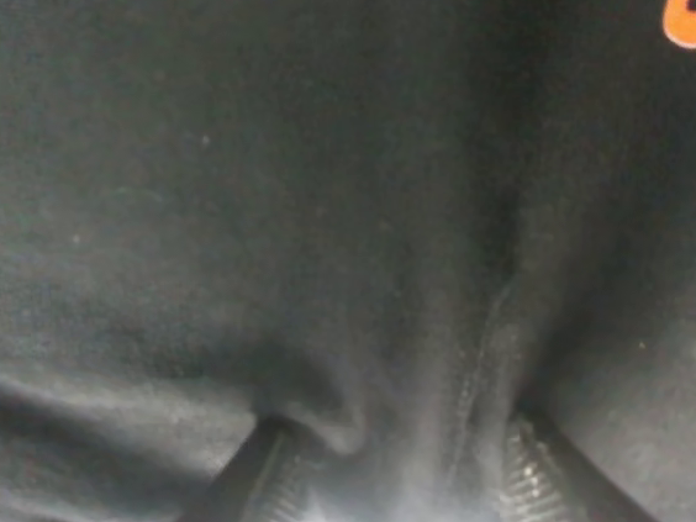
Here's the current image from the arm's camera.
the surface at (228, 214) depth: 0.10 meters
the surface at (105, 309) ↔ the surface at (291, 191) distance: 0.03 meters
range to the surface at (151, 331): 0.11 meters
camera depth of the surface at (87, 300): 0.11 meters
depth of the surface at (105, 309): 0.11 meters
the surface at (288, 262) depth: 0.10 meters
